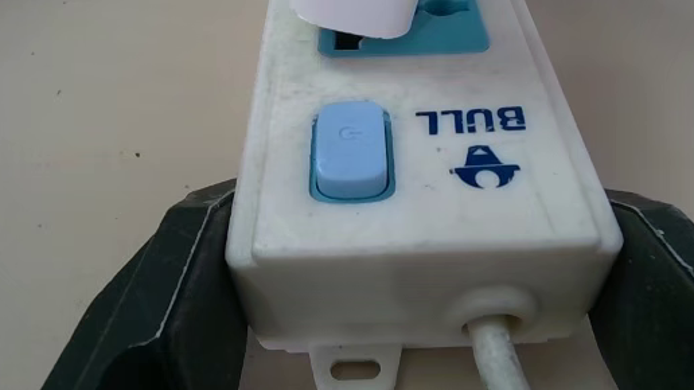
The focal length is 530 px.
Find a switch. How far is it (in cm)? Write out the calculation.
Location: (350, 148)
Edges: (314, 151), (386, 151)
Size in the image = 386 - 314 = 72 px
Actual size ≈ 1.1 cm
Depth = focal length × actual size / size in the image = 530 × 1.1 / 72 = 8.1 cm
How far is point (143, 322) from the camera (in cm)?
5.9
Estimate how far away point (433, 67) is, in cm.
9.3
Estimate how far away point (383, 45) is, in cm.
9.7
